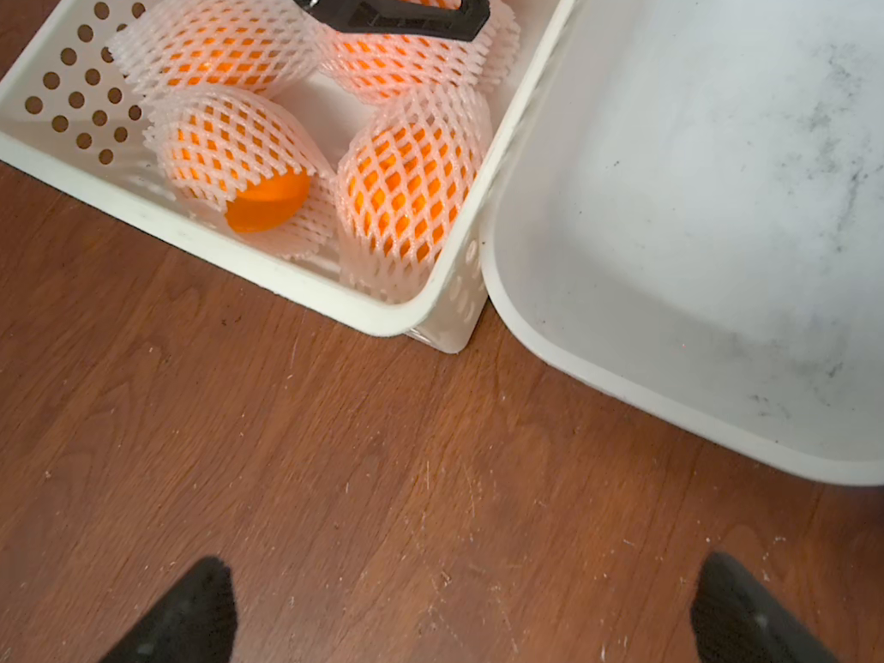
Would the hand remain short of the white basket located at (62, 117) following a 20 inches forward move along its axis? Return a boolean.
false

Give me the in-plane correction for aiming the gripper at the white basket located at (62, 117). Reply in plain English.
Shift it 8.6 inches to the left and 0.5 inches up.

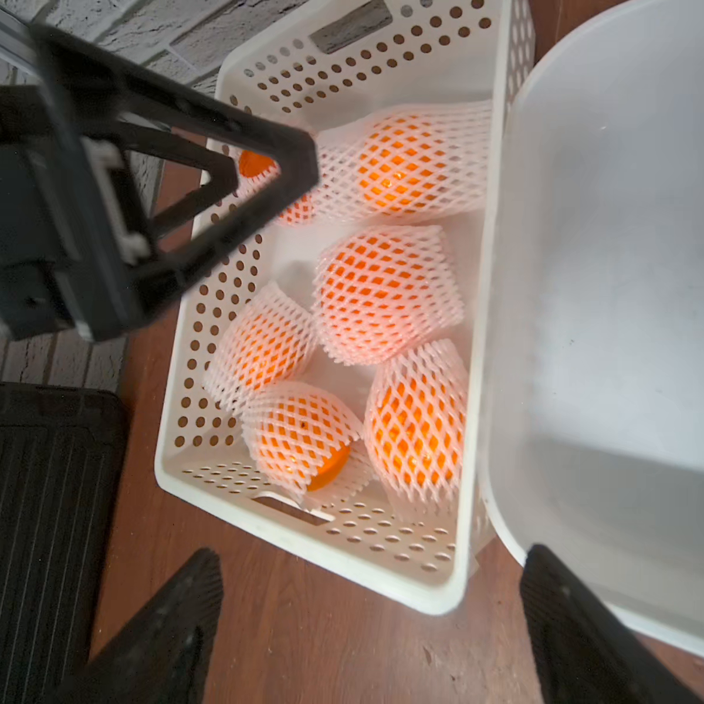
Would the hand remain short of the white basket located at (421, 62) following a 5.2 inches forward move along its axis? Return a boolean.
true

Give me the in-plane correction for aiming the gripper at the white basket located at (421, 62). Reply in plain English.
Shift it 1.4 inches to the right and 5.3 inches up.

